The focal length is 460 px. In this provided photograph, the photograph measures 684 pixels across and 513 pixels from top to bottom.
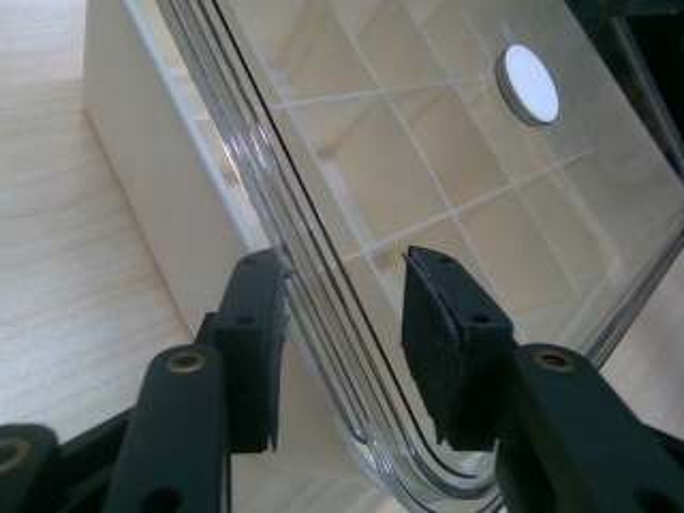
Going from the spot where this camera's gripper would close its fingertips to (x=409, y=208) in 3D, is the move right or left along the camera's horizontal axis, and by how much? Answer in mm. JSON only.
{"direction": "right", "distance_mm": 30}

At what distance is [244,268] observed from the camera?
0.296 feet

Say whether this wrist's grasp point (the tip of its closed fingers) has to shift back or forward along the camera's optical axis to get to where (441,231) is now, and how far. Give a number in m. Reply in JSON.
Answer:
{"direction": "forward", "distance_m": 0.090}

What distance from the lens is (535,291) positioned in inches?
9.68

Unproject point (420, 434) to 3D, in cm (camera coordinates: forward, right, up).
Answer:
(8.9, 1.4, -3.4)

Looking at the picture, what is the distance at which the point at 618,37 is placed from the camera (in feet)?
0.93

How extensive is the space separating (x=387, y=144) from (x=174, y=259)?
0.11 metres

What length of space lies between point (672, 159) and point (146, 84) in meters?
0.29

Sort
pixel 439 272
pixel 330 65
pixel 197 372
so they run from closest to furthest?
pixel 197 372 < pixel 439 272 < pixel 330 65

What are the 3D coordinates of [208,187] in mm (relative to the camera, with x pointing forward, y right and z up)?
(104, -31, 16)

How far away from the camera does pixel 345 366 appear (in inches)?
3.53

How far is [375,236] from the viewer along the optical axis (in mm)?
231

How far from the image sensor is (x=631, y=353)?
13.95 inches

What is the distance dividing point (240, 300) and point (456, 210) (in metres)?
0.15

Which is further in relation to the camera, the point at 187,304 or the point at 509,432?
the point at 187,304

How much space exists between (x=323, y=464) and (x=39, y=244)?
0.12 meters

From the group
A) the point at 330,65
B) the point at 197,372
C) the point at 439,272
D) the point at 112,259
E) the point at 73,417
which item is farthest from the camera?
the point at 330,65

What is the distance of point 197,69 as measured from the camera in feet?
0.32

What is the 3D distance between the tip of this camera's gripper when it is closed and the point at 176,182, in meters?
0.05

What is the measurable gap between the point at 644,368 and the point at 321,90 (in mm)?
310

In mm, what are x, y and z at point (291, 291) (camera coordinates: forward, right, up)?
(90, -10, -7)

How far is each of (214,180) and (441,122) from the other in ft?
0.56

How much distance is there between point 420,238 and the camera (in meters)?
0.20

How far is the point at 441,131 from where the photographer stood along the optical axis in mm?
241

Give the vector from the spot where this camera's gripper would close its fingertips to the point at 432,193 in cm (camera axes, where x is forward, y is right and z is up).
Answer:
(9.3, 3.9, 3.4)

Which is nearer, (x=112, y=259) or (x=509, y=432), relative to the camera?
(x=509, y=432)

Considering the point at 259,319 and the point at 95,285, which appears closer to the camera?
the point at 259,319
